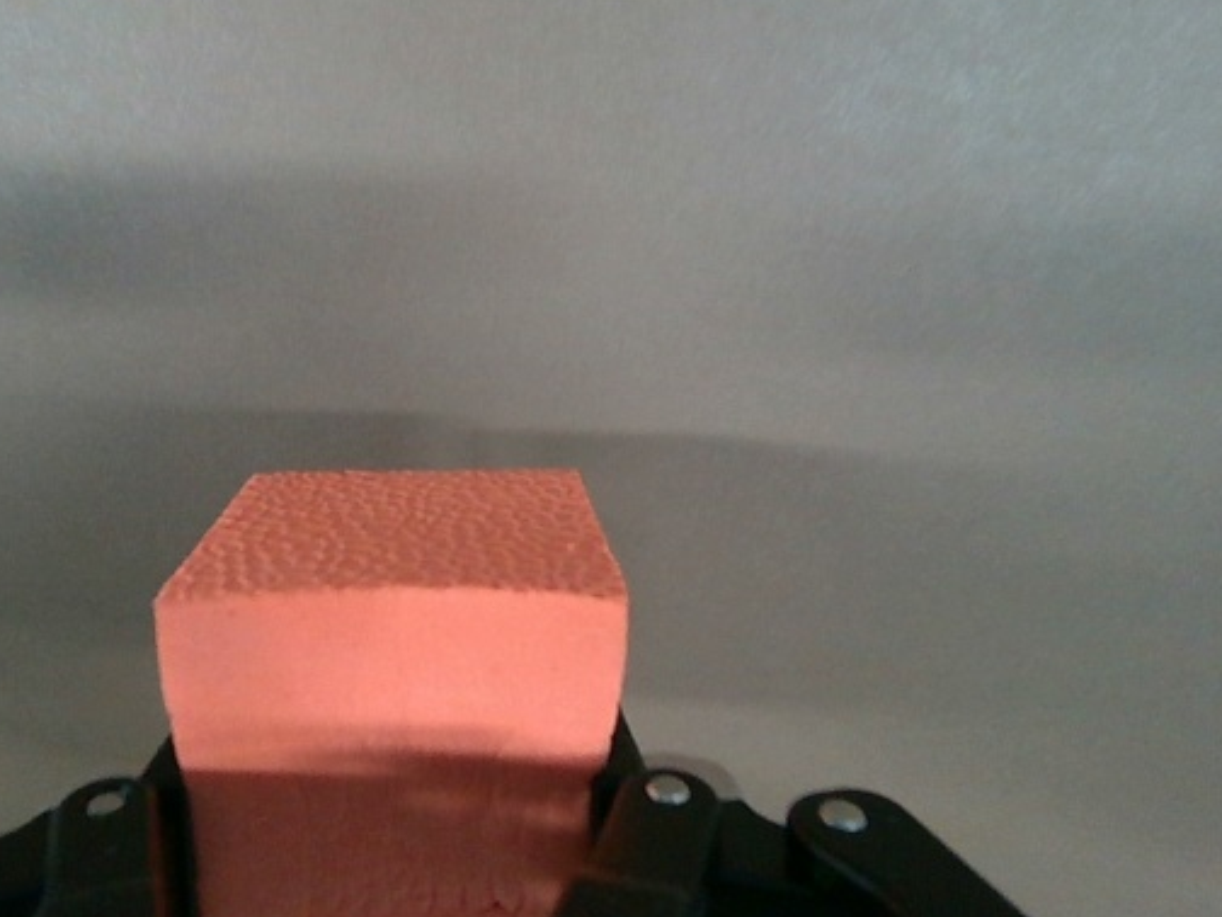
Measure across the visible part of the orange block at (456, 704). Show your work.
Real size: about 6.1 cm
Opposite edges: (166, 704), (617, 704)
Apparent size = 617 - 166 = 451 px
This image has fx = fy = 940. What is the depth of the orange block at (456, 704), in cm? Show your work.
Depth = focal length * real size / apparent size = 940 * 6.1 / 451 = 12.7 cm
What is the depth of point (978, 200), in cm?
20.8
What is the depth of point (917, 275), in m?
0.213
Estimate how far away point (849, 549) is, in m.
0.226
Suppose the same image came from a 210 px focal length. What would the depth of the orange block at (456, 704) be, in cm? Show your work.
Depth = focal length * real size / apparent size = 210 * 6.1 / 451 = 2.8 cm
